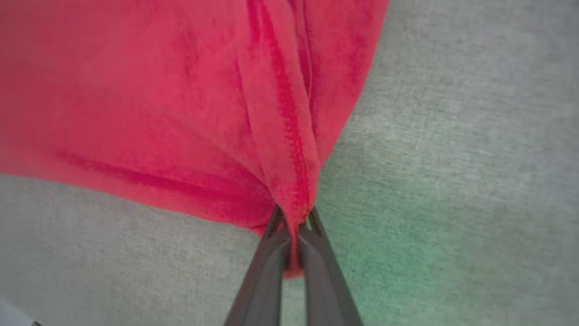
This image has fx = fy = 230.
Operator: Please report the distance between the lens and the point at 532,155. I need it in cm. No need to be exact.
Robot: 9 centimeters
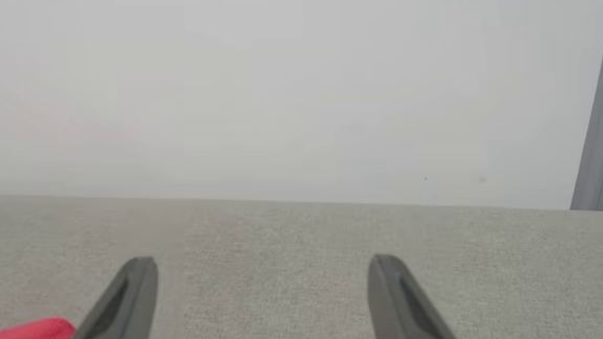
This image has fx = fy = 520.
Operator: Please report the distance between the lens and the point at 427,202. I need it in cm. No need to be exact.
Robot: 67 centimeters
